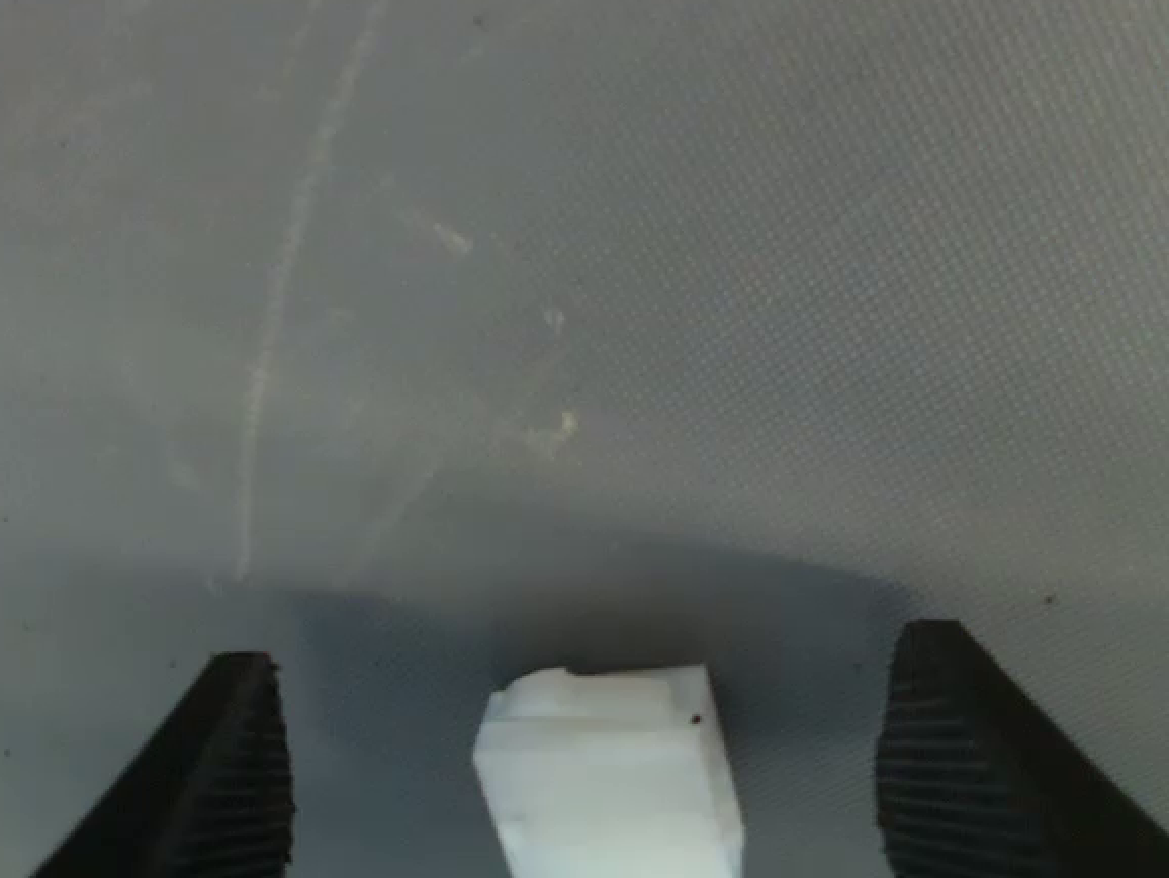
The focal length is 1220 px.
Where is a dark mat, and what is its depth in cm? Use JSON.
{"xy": [684, 213], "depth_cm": 10.8}
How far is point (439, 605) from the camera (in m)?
0.132
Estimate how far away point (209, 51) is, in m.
0.108
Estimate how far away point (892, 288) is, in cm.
10.8
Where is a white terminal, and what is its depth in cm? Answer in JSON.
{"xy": [609, 771], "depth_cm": 12.4}
